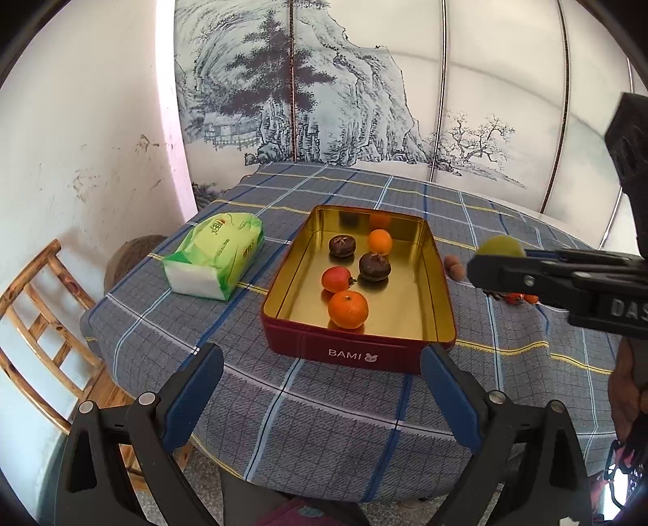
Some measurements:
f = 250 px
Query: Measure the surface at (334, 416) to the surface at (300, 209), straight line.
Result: 38.9 centimetres
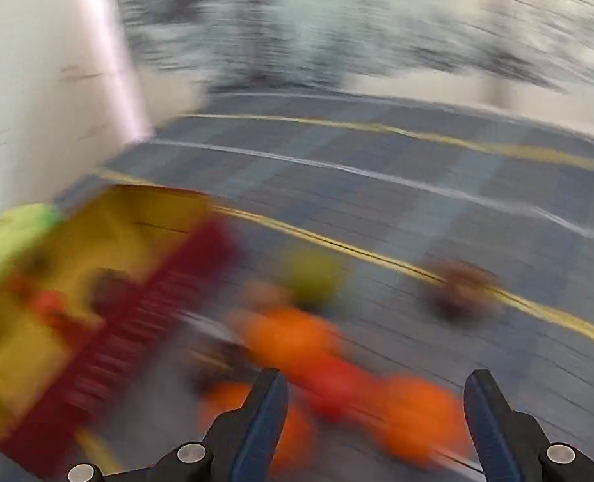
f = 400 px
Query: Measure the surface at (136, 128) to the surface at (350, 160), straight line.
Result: 98.3 centimetres
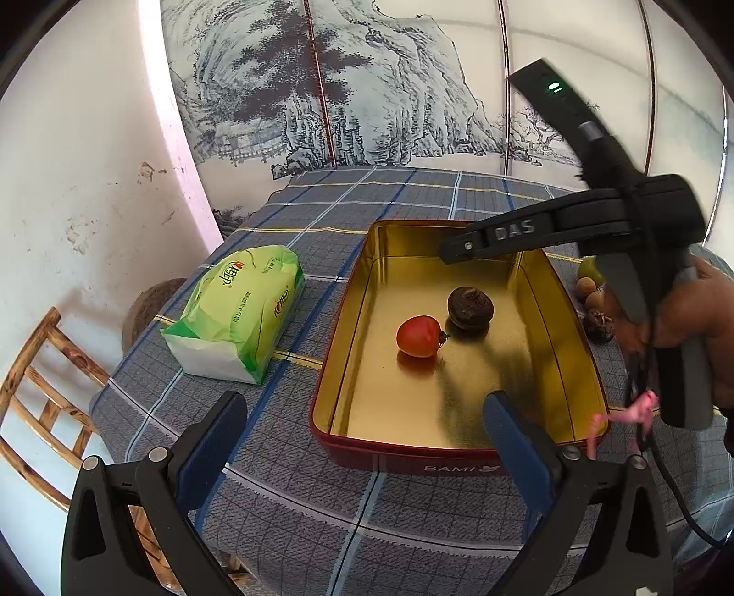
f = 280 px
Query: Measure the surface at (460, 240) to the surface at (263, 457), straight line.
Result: 20.2 centimetres
